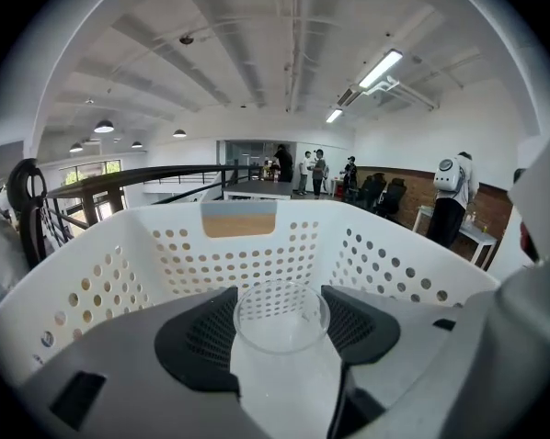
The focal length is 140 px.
**Question:** distance from camera to the spot at pixel (171, 212)?
**Answer:** about 0.4 ft

**Question:** What's the distance between the spot at pixel (324, 191) and the spot at pixel (266, 92)?
**Answer:** about 14.8 ft

**Question:** quick q: the spot at pixel (266, 92) farther from cam than the spot at pixel (386, 169)? Answer yes or no.
**Answer:** yes

**Question:** Estimate the distance from the camera to the spot at pixel (324, 191).
**Answer:** about 19.1 ft

**Question:** Would the spot at pixel (306, 216) be farther from the viewpoint than the spot at pixel (327, 147)? Answer yes or no.
**Answer:** no

**Question:** Can you tell how far the spot at pixel (199, 107) is from the camera?
**Answer:** about 14.7 ft

**Question:** how far apart the spot at pixel (306, 216) and the spot at pixel (386, 169)
**Answer:** about 14.9 ft

**Question:** What is the distance between the spot at pixel (171, 212) and the spot at pixel (327, 147), measured point to point?
**Answer:** about 21.0 ft

